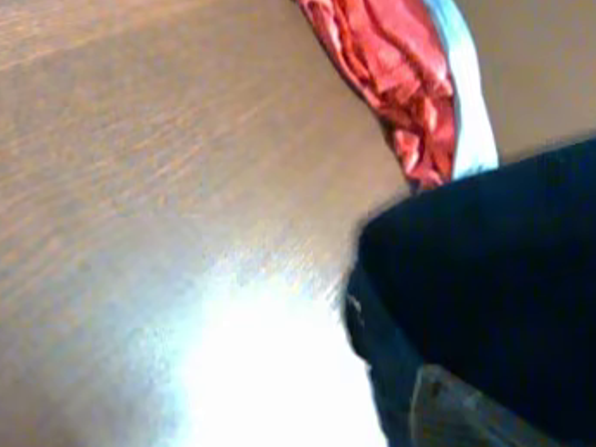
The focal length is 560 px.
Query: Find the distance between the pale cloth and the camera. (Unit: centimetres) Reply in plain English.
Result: Measured from the camera, the pale cloth is 64.2 centimetres away.
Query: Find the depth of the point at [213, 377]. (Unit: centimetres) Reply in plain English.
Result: The depth at the point at [213, 377] is 33.1 centimetres.
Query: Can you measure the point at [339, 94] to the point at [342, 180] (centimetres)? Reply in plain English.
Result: The real-world distance between the point at [339, 94] and the point at [342, 180] is approximately 10.2 centimetres.
